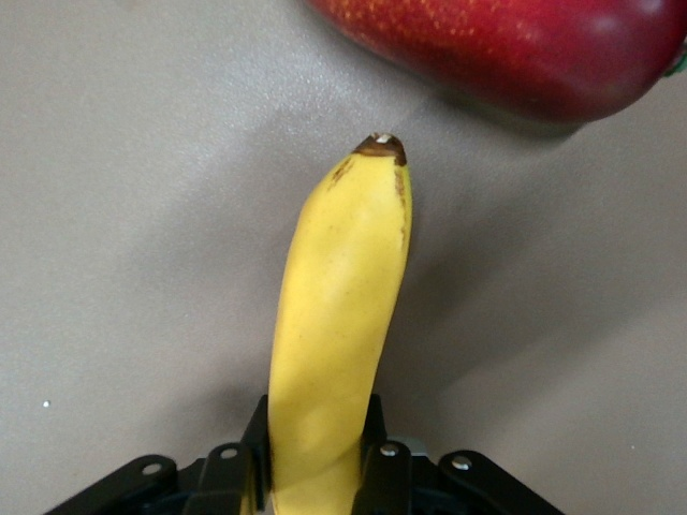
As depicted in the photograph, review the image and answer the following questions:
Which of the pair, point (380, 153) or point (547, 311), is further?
point (547, 311)

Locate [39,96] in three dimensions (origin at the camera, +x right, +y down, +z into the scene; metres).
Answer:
(-0.100, -0.054, 0.134)

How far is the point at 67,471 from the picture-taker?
0.167 m

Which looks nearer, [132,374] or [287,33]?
[287,33]

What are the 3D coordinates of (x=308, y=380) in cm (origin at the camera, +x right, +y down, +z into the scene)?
(-1.1, 3.4, 12.0)

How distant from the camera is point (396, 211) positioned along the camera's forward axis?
0.109 meters

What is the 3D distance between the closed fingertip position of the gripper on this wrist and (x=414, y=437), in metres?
0.039

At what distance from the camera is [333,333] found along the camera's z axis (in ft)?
0.378

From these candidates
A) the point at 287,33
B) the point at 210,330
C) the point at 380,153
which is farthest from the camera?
the point at 210,330

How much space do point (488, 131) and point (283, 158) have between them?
7.0 centimetres

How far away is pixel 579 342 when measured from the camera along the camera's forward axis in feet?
0.522

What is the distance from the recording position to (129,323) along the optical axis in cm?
15.3

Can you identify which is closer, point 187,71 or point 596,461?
point 187,71

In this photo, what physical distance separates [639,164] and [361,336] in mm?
116

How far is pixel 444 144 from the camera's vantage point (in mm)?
141

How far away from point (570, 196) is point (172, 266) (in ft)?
0.471

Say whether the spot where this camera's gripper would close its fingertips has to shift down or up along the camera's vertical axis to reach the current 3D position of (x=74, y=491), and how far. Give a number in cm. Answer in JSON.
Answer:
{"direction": "down", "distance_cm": 3.2}

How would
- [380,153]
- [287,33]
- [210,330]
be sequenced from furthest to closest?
[210,330]
[287,33]
[380,153]

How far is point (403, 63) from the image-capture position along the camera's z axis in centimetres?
11.6

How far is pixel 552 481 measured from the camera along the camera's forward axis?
173 mm

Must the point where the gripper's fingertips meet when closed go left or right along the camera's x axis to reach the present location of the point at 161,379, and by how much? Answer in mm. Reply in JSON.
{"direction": "left", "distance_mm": 60}

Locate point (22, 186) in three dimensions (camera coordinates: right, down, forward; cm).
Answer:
(-11.1, -2.6, 14.1)

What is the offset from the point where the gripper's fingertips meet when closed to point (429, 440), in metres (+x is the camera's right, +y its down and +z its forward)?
(0.044, 0.010, 0.003)

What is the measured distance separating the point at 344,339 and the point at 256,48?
0.096 meters

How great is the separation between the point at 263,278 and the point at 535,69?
0.104 meters

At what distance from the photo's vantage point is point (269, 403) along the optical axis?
128mm

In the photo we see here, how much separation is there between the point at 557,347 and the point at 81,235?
180 mm
